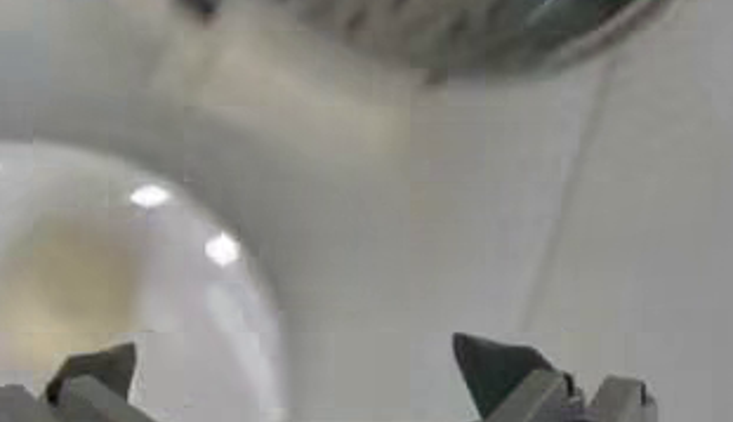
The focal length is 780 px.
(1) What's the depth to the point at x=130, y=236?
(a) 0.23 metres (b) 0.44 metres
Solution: b
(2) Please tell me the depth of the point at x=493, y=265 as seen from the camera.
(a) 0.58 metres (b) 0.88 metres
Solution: a
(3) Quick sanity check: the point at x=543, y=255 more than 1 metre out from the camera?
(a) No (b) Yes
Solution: a
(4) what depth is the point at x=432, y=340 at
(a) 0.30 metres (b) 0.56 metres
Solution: b
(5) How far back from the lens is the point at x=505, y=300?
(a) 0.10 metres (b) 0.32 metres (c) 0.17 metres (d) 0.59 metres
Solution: d
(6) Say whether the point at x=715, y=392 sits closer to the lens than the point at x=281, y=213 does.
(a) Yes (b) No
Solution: b
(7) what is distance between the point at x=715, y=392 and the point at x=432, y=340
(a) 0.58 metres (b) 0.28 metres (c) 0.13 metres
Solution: b
